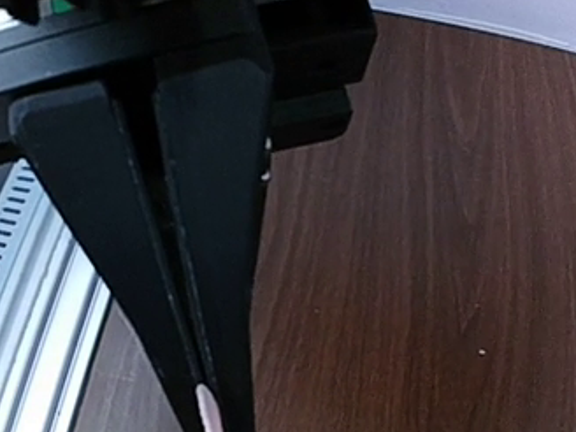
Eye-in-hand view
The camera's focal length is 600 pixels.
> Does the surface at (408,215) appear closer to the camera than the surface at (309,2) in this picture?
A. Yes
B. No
B.
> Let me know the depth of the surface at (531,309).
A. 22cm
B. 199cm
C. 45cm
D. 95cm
C.
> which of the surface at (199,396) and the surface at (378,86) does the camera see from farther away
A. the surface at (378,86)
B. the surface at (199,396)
A.
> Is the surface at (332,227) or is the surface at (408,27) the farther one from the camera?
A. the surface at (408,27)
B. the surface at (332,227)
A.
